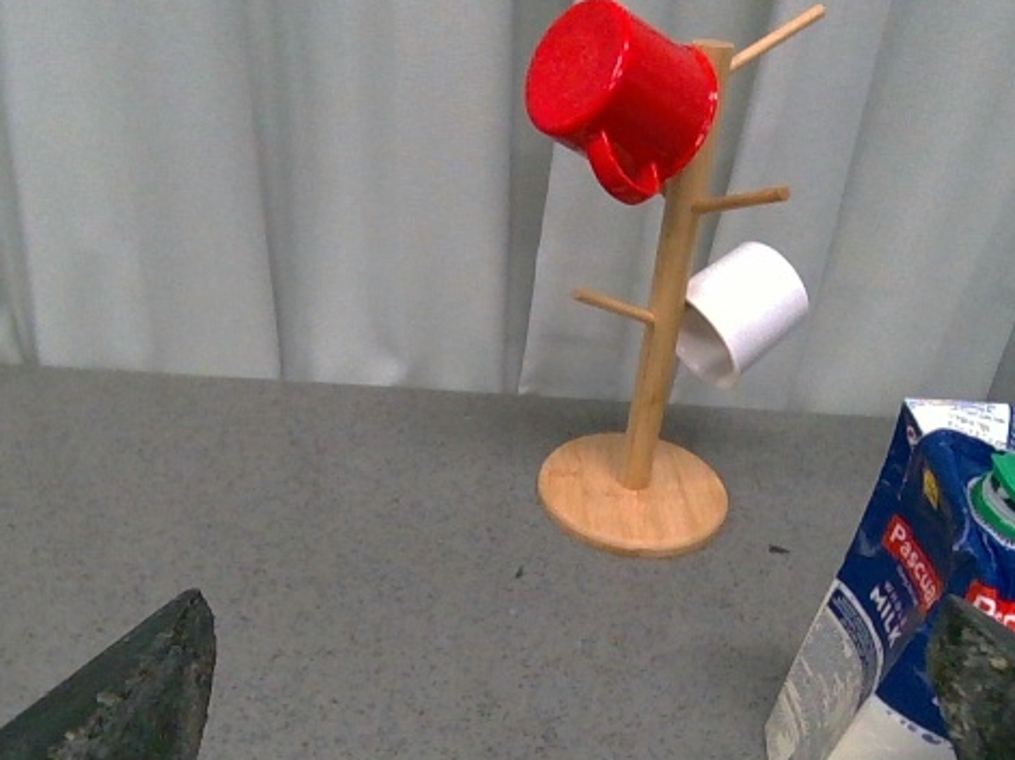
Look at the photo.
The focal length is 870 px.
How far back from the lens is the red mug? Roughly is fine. 391 mm
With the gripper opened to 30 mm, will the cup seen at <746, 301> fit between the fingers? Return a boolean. False
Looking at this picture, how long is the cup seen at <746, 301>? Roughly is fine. 92 mm
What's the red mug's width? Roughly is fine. 92 mm
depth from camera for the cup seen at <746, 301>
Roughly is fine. 511 mm
